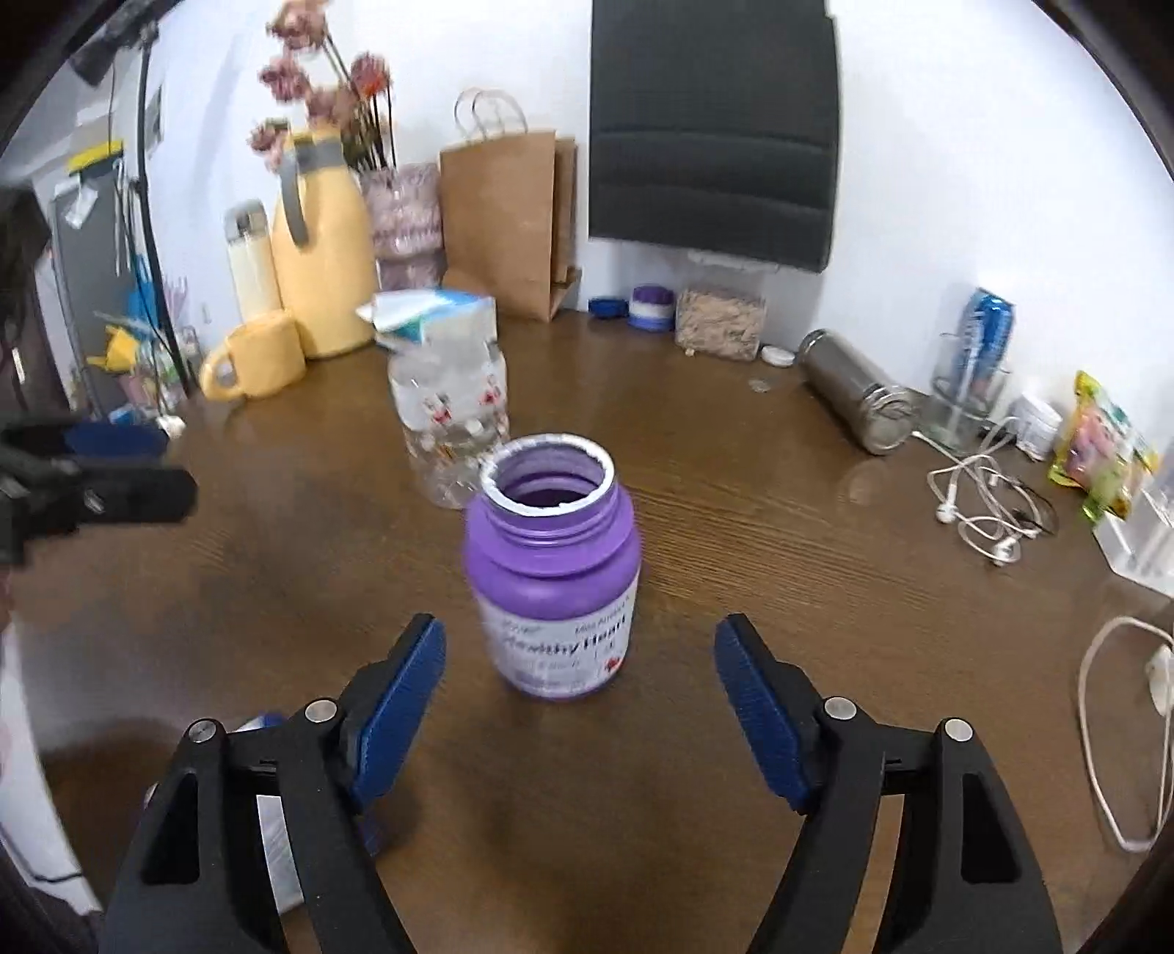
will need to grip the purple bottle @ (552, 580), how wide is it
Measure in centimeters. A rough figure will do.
6
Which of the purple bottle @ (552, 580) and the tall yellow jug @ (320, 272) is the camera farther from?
tall yellow jug
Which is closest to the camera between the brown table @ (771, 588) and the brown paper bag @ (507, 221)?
brown table
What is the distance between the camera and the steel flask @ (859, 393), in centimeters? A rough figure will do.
32
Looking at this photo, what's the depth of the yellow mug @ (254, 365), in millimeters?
402
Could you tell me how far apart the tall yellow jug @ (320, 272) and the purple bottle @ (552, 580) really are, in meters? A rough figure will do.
0.52
